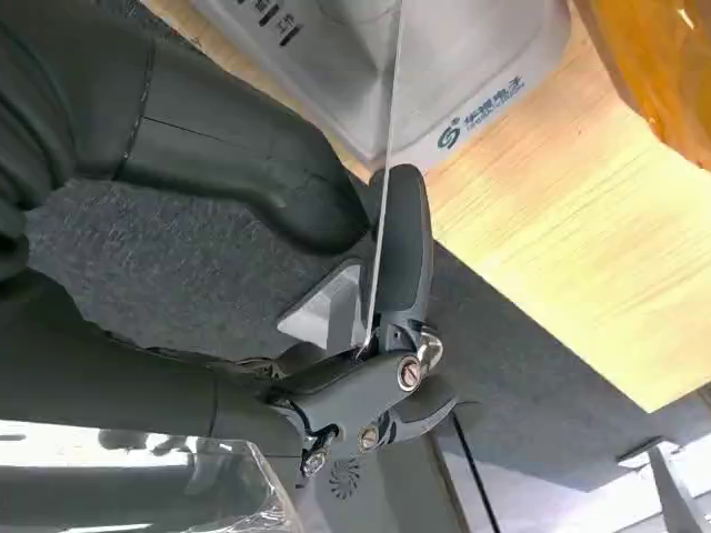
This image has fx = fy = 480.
Work out which of the thin white card near <390, 122> and the surface at <124, 319> is closer to the camera.
The thin white card near <390, 122>

By how much does the camera's distance to the surface at <641, 425> exceed its distance to the surface at <146, 331> (m)?
1.42 m

Looking at this photo, would you say the surface at <683, 303> is nearer to the camera than the surface at <601, 413>? (Y/N)
Y

Is it the case that the surface at <511, 436> lies farther from the camera than the surface at <316, 298>? (Y/N)
Y

I need the actual distance from the surface at <146, 331> to the thin white card near <390, 122>, not the on-screen one. (Unit: m)
1.31 m

Checking: how far is the surface at <511, 436> from the surface at <601, 413> (m)?
0.51 m

